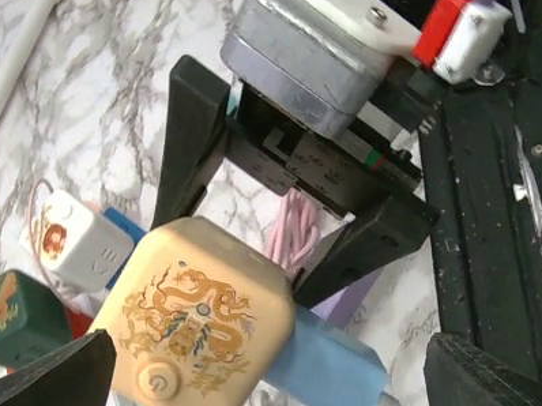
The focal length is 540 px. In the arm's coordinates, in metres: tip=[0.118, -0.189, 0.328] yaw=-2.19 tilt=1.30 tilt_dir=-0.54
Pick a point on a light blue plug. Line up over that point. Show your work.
Light blue plug: pixel (327, 369)
Where the gripper would land: (313, 384)
Error right in the picture ≈ 0.005 m
Error up in the picture ≈ 0.005 m
Picture right, in the arm's axes = (cos(yaw), sin(yaw)) = (cos(-2.19), sin(-2.19)) = (-0.580, -0.814)
Picture up, in the arm's axes = (-sin(yaw), cos(yaw)) = (0.814, -0.580)
Move = error right × picture right + error up × picture up = 0.005 × (-0.580, -0.814) + 0.005 × (0.814, -0.580) = (0.001, -0.007) m
New position = tip + move = (0.118, -0.189) + (0.001, -0.007) = (0.119, -0.196) m
Distance to move = √(0.001² + (-0.007)²) = 0.007 m
Lined up before the move (within 0.02 m)? 0.007 < 0.02, so yes
